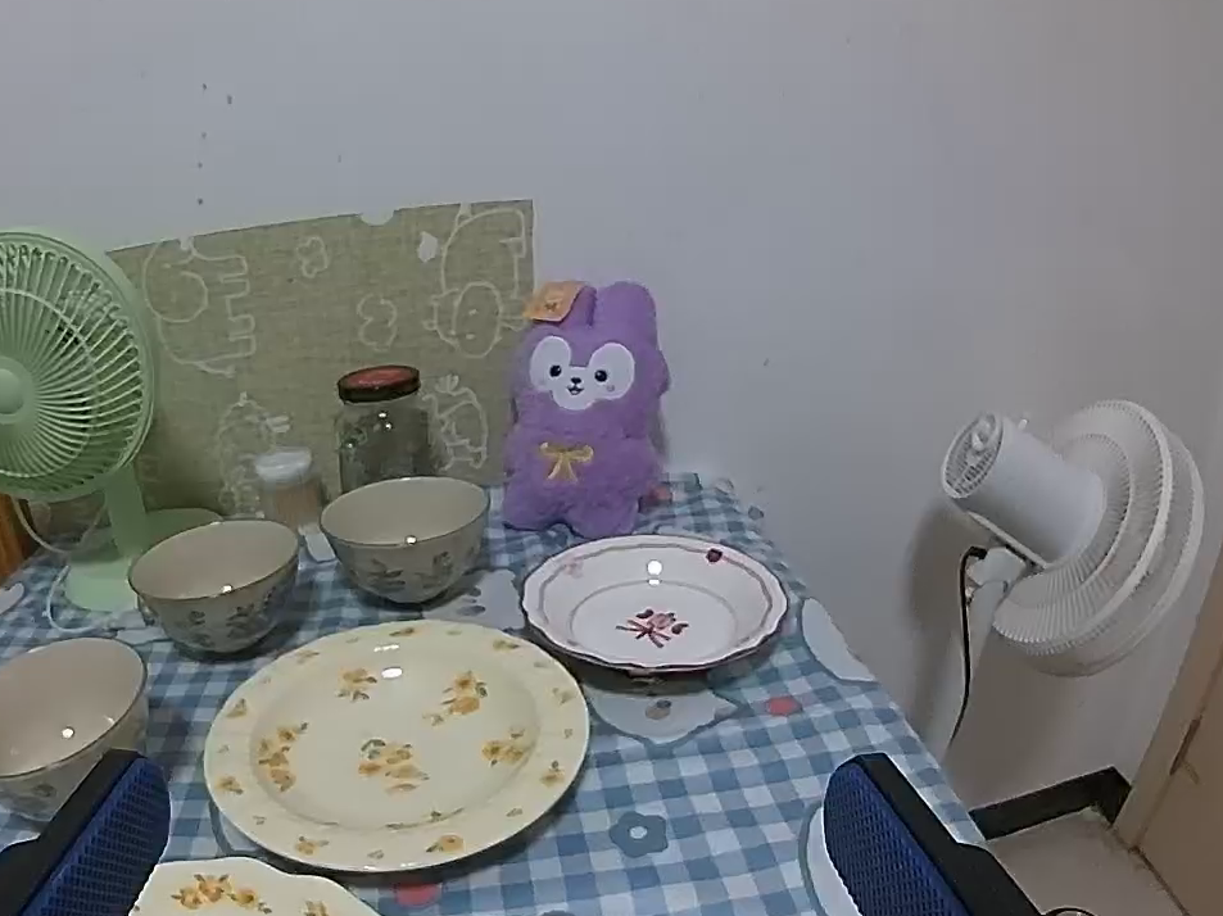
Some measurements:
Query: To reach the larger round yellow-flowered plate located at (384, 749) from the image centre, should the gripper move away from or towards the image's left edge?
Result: towards
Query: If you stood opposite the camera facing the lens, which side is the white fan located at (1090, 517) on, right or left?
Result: left
